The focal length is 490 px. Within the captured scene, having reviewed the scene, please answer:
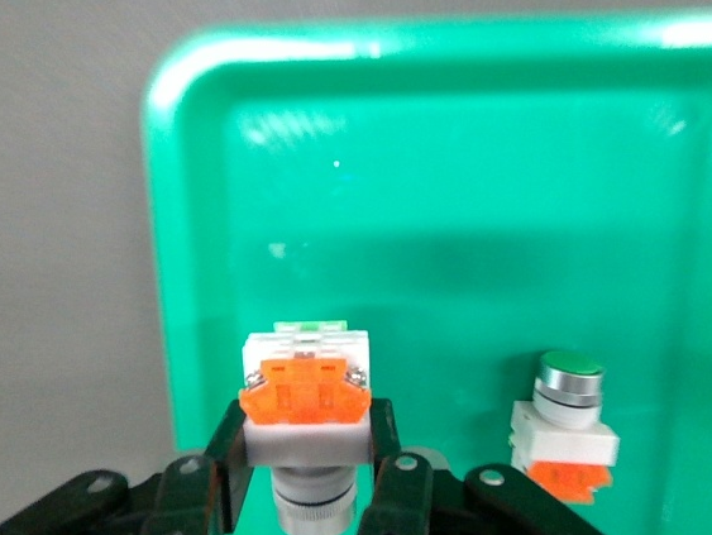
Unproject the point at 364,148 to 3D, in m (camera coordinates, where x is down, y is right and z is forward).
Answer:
(-0.053, 0.004, 0.218)

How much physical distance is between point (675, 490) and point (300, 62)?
0.880ft

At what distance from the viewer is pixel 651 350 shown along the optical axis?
0.24m

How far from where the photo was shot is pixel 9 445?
0.823 ft

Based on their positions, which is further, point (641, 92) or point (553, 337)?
point (553, 337)

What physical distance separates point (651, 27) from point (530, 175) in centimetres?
6.9

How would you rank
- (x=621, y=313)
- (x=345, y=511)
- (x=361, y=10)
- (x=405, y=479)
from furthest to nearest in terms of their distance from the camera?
(x=621, y=313) → (x=361, y=10) → (x=345, y=511) → (x=405, y=479)

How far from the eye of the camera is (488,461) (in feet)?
0.82

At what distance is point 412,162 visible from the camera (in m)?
0.22

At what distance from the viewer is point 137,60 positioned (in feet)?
0.69

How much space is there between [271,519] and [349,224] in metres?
0.16

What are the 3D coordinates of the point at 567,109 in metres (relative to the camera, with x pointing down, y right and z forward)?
(-0.069, 0.092, 0.214)

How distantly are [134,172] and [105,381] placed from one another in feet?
0.35

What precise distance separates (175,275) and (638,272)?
208 mm

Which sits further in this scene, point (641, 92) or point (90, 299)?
point (90, 299)

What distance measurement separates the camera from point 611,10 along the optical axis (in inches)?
8.16

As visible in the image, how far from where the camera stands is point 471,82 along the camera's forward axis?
206mm

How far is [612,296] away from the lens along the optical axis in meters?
0.23

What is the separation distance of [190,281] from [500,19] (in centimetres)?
17.2

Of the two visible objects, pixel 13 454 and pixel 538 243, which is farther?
pixel 13 454

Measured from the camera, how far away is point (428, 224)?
0.23 m

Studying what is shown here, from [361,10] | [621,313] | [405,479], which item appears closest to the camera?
[405,479]

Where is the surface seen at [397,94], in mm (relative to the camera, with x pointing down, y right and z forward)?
(-75, 18, 211)
